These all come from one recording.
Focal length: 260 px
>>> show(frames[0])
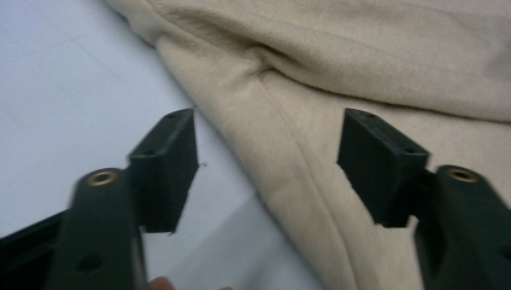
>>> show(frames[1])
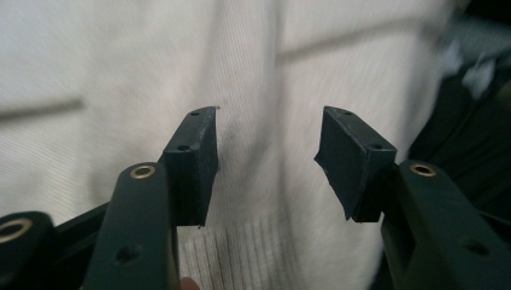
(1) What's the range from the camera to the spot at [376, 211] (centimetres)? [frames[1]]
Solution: 8.8 cm
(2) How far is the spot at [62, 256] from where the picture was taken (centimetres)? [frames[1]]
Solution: 6.3 cm
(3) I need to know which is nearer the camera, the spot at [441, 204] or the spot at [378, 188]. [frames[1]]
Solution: the spot at [441, 204]
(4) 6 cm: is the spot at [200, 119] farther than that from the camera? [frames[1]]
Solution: yes
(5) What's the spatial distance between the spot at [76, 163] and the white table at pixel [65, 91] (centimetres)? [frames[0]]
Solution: 6.2 cm
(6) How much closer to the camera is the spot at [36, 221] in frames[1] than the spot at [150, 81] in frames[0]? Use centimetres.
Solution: 12.1 cm
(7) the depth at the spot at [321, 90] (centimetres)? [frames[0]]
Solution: 18.6 cm
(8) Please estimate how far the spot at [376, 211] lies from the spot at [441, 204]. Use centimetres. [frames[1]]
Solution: 2.6 cm
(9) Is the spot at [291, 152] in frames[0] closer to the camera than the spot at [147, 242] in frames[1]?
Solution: no
